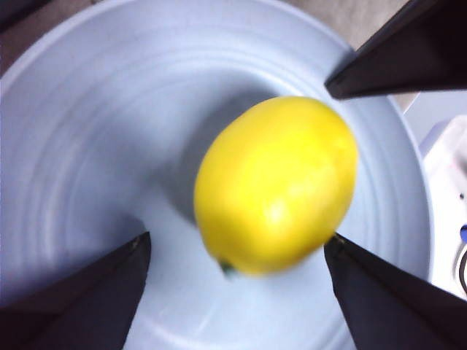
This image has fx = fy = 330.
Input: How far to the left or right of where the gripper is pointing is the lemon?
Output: Right 0.011 meters.
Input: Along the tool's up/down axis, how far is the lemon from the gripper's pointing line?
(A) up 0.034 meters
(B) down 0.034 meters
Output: (A) up 0.034 meters
